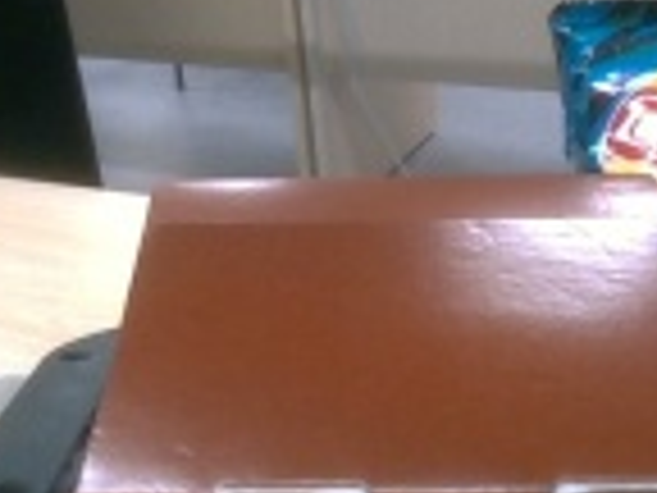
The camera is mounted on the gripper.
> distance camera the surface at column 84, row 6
approximately 205.6 cm
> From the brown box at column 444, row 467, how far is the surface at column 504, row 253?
approximately 3.1 cm
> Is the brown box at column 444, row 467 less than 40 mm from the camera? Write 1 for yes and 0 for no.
0
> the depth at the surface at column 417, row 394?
approximately 7.5 cm
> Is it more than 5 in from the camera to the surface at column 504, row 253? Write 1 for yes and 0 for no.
0
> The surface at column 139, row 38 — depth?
approximately 203.6 cm
